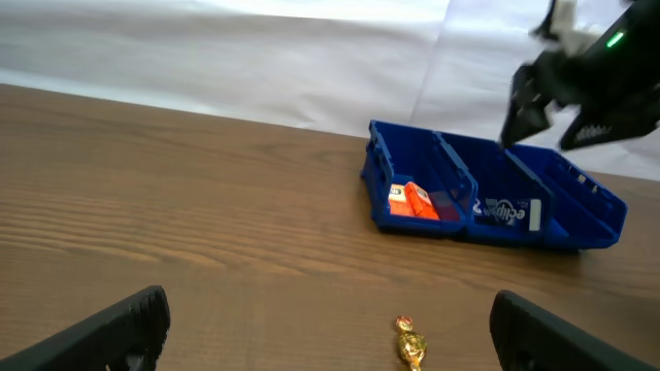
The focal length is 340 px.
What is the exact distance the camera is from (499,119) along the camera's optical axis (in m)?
0.609

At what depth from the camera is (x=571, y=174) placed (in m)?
0.459

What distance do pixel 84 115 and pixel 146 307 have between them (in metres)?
0.551

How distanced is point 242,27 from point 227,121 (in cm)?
15.7

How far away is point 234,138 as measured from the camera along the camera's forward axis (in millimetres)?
539

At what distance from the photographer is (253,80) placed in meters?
0.564

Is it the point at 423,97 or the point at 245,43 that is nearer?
the point at 245,43

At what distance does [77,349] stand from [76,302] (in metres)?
0.247

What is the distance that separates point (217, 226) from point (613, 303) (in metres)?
0.446

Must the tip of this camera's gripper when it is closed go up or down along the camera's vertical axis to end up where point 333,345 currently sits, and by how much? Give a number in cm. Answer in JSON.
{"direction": "down", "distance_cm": 9.3}

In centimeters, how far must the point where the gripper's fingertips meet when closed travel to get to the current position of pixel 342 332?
20.4

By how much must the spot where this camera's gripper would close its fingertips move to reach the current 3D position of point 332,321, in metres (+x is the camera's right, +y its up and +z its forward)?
(0.008, -0.080, 0.191)

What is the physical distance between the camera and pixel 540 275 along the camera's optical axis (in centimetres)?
38.6

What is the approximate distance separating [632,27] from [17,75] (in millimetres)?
801

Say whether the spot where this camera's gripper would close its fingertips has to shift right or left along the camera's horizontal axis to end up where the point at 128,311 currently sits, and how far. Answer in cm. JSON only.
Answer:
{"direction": "left", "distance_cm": 4.9}

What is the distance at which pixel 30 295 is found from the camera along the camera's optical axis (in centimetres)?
25.9

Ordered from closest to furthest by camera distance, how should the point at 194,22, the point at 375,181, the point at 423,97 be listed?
the point at 375,181 → the point at 194,22 → the point at 423,97

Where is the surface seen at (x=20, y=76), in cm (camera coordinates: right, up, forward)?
(-50.5, 18.3, 55.4)

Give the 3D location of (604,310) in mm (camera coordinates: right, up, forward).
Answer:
(304, -134, 356)

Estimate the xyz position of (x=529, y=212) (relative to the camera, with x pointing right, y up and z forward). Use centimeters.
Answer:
(24.8, -3.2, 39.8)

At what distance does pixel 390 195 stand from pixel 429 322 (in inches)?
6.16

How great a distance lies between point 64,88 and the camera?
564mm

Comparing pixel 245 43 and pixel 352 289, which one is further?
pixel 245 43

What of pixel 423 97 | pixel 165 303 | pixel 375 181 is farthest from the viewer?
pixel 423 97

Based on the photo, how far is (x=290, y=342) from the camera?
10.41 inches

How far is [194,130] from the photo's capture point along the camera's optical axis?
539 mm
